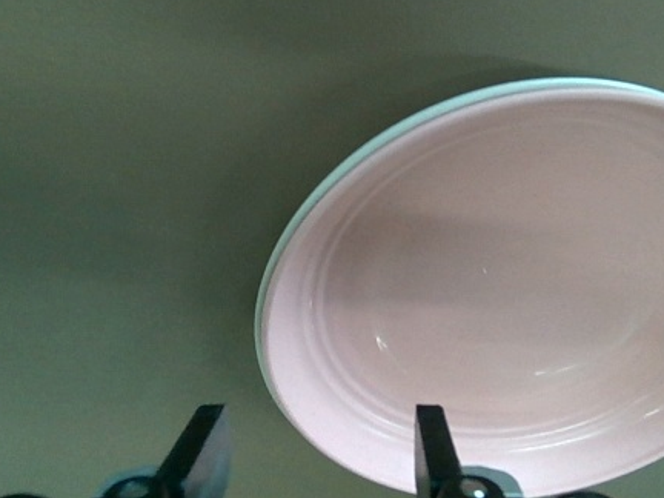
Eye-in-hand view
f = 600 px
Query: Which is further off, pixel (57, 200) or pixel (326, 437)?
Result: Pixel (326, 437) lies farther out.
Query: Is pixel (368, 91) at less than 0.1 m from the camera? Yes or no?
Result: no
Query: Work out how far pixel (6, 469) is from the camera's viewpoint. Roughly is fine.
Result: 0.29 m or so.
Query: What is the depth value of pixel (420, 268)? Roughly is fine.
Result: I'd say 0.23 m.
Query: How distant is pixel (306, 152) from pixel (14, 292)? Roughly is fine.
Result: Straight line: 0.13 m.
